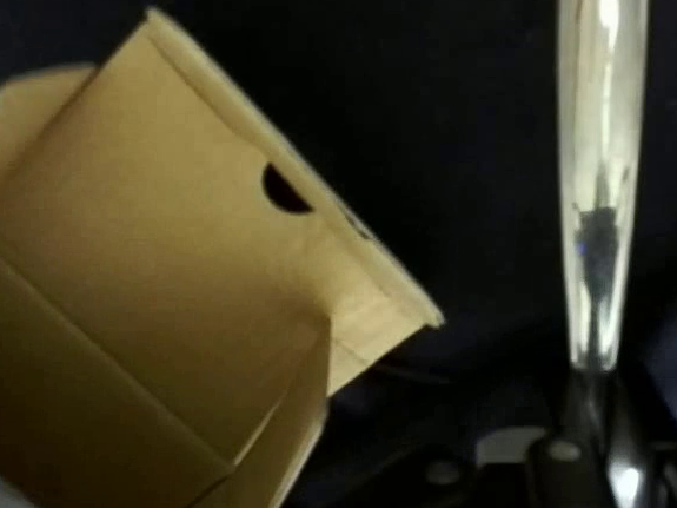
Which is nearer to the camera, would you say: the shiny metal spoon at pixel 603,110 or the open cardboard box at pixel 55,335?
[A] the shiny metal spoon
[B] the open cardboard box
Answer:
A
